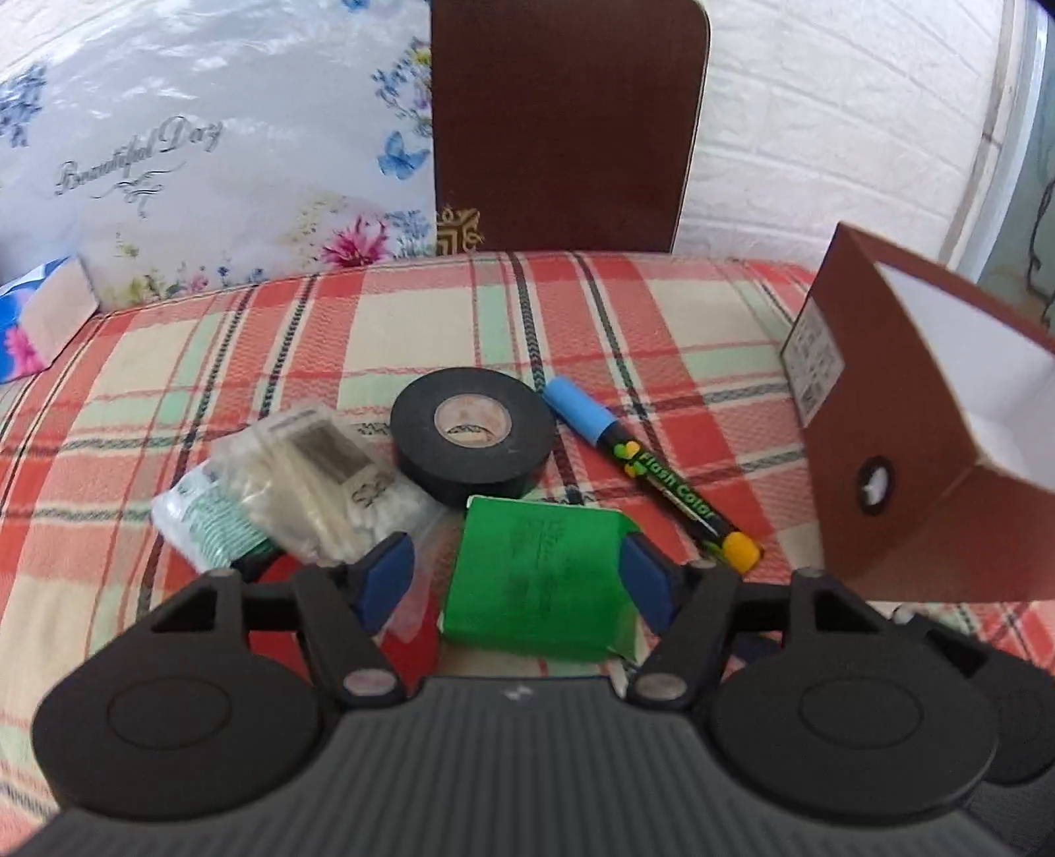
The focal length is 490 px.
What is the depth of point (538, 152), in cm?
32.8
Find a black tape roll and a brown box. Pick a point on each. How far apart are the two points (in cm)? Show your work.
Black tape roll: pixel (467, 430), depth ≈ 22.5 cm
Brown box: pixel (924, 391), depth ≈ 14.2 cm
Offset in the image plane ≈ 18.3 cm
Depth offset = 22.5 - 14.2 = 8.3 cm
Straight-line distance = √(offset in the image plane² + depth offset²) = √(18.3² + 8.3²) = 20.1 cm
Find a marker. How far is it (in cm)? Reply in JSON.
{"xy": [573, 406], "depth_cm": 24.3}
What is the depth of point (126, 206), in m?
0.271
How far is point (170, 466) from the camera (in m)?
0.210
